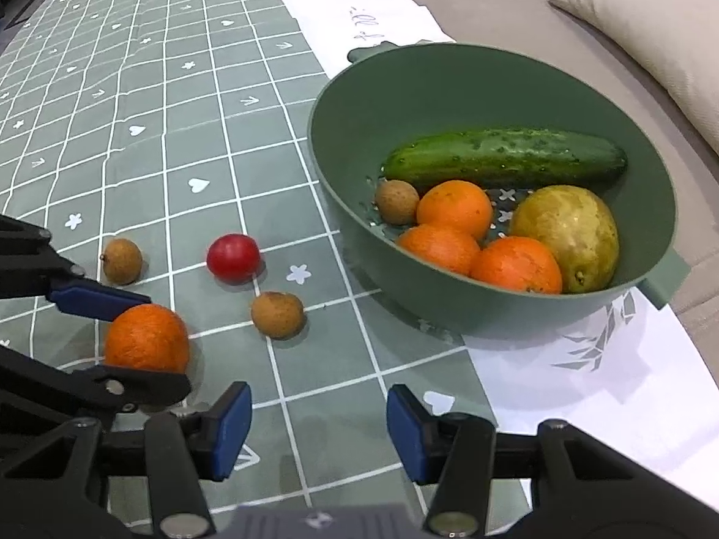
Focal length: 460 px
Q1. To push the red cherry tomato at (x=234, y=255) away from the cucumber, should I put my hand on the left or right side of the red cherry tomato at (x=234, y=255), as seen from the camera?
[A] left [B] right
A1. [B] right

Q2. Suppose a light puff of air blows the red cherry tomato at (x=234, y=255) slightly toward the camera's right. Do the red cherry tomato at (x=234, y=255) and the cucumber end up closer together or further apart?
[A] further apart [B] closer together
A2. [B] closer together

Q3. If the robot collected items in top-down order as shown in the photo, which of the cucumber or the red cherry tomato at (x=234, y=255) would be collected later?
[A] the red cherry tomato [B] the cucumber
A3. [A] the red cherry tomato

